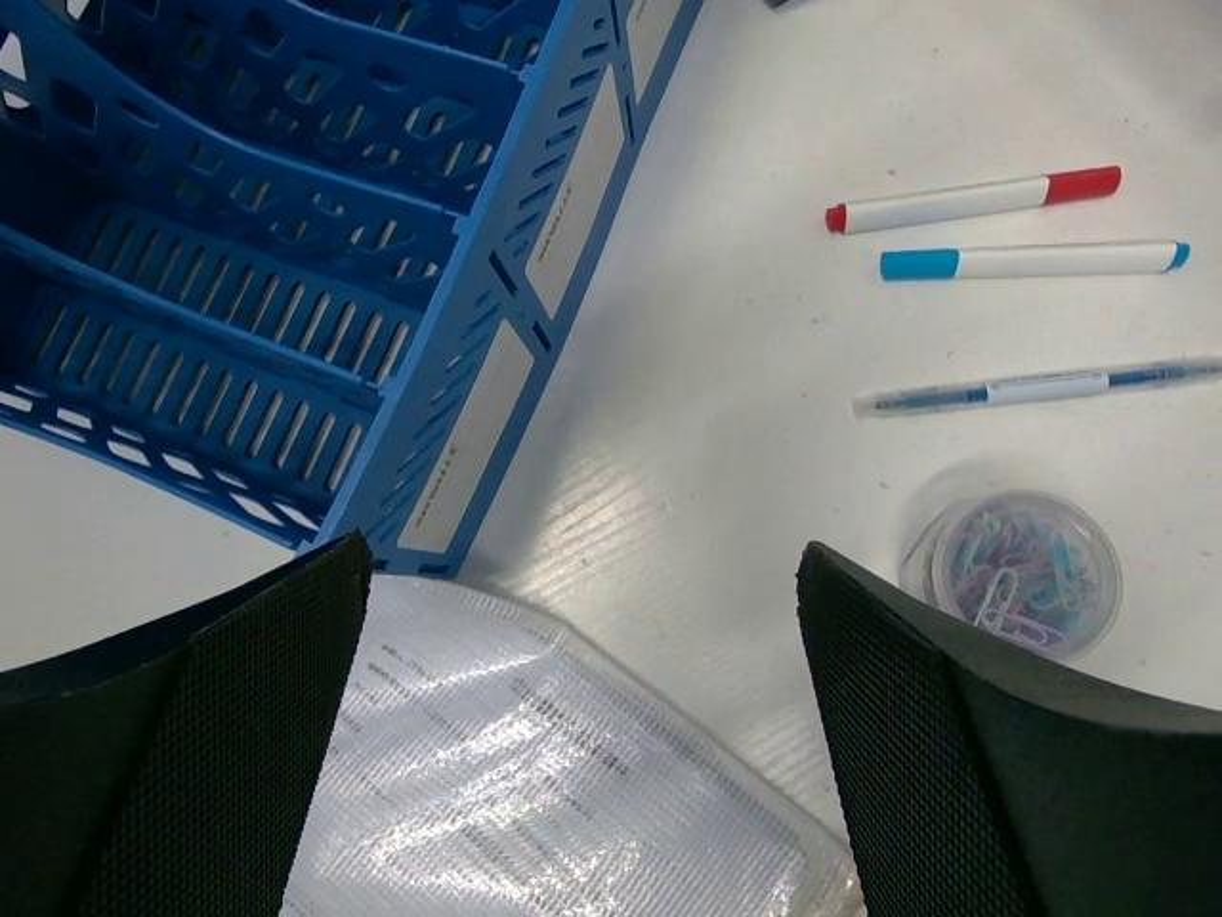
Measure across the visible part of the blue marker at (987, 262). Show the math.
Actual size ≈ 12.5 cm
Edge pixels: (879, 266), (1188, 256)
Apparent size = √((1188 - 879)² + (266 - 256)²) = 309 px
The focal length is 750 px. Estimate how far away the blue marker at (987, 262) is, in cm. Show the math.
Distance from the camera = focal length · actual size / apparent size = 750 · 12.5 / 309 = 30.3 cm
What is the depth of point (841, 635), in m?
0.12
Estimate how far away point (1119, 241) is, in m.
0.32
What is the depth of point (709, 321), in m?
0.33
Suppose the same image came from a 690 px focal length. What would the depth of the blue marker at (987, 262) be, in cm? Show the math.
Distance from the camera = focal length · actual size / apparent size = 690 · 12.5 / 309 = 27.9 cm
